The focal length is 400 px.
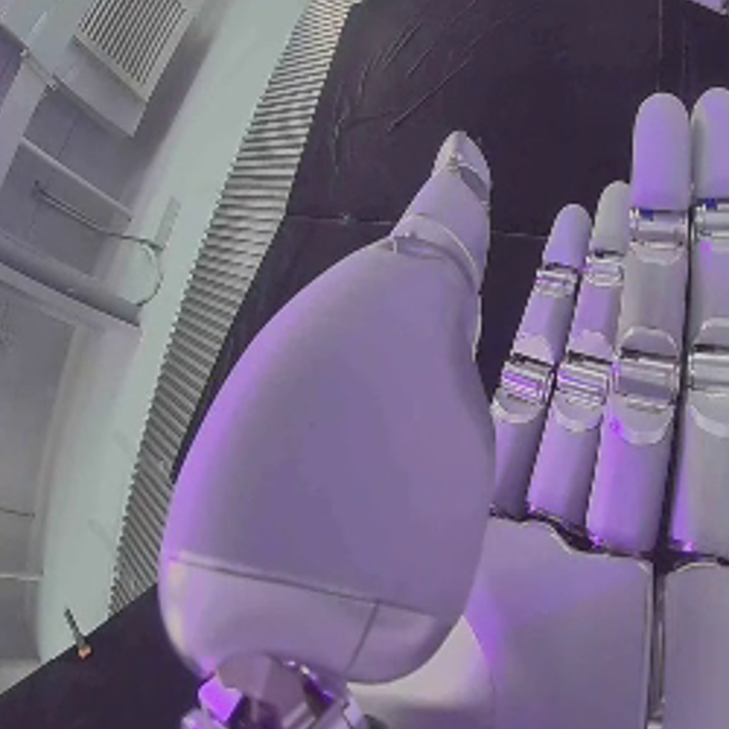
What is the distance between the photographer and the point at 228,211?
4.662 ft

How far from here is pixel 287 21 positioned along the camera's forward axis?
1553mm

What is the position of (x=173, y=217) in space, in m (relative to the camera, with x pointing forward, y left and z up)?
(1.668, 0.887, 0.501)

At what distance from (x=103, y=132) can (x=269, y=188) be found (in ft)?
4.01

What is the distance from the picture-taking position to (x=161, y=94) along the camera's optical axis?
5.981ft

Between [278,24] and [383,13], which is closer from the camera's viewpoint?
[383,13]

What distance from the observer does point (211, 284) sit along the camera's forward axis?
1.37m

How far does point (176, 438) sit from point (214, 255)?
537 millimetres

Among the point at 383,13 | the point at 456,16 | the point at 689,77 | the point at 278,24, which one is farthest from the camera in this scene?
the point at 278,24

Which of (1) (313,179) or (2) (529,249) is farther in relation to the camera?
(1) (313,179)

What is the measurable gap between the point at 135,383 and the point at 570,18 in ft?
6.14

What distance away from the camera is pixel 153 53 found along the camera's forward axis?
163.6 centimetres

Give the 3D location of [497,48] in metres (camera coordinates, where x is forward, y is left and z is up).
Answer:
(0.820, -0.316, 0.639)

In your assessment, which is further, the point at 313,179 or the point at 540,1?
the point at 313,179

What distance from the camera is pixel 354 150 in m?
1.06

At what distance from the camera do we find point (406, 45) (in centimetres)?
103.1

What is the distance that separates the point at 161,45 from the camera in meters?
1.65

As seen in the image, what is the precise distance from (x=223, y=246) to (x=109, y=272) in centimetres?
102.8

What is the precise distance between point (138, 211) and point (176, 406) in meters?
1.03

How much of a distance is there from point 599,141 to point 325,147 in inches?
31.73

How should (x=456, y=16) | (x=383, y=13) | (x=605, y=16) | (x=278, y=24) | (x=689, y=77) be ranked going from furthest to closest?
(x=278, y=24)
(x=383, y=13)
(x=456, y=16)
(x=605, y=16)
(x=689, y=77)

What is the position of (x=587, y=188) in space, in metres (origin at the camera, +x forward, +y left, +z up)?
(0.629, -0.416, 0.262)

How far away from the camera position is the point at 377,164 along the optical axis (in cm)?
98.4
